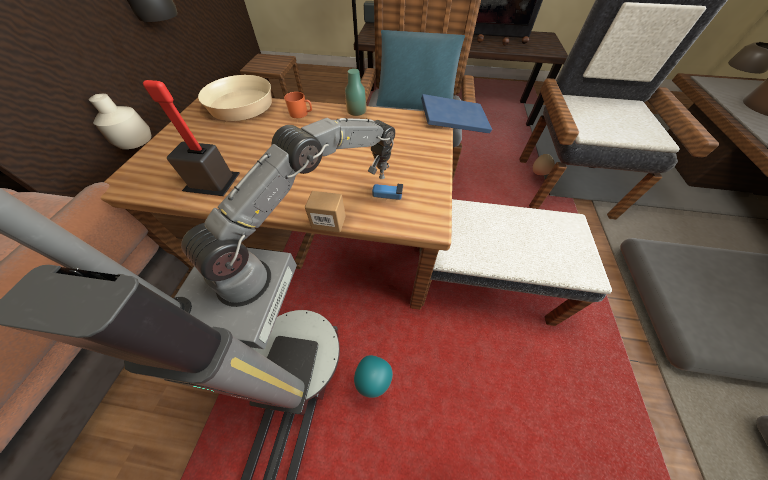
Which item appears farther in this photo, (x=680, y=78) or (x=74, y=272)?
(x=680, y=78)

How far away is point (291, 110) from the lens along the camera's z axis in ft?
4.969

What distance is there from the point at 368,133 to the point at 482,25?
2.492 meters

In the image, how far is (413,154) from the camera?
1366mm

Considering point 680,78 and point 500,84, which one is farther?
point 500,84

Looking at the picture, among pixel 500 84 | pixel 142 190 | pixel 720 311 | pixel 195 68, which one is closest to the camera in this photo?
pixel 142 190

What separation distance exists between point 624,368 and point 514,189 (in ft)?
4.664

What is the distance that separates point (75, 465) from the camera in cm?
125.5

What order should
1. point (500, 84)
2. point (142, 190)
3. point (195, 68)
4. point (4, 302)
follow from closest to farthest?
1. point (4, 302)
2. point (142, 190)
3. point (195, 68)
4. point (500, 84)

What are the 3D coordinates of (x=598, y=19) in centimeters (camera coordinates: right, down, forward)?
(131.0, -134.6, 164.4)

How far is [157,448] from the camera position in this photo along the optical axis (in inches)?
50.89

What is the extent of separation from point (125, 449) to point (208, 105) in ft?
6.013

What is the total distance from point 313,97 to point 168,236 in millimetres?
2450

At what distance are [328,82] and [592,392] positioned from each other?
393.1 centimetres

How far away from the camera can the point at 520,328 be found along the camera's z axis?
5.300 feet

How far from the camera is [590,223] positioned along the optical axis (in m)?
2.114

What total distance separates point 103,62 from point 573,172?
142.54 inches

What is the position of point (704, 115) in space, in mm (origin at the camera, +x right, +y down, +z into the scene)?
(2686, -1043, 2257)

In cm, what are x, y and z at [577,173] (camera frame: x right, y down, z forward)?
(172.7, -59.4, 240.4)

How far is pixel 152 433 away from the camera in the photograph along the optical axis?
1326 mm

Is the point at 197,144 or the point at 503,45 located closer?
the point at 197,144

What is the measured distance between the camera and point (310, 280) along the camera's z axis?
1796mm

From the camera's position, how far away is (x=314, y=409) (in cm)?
136.2
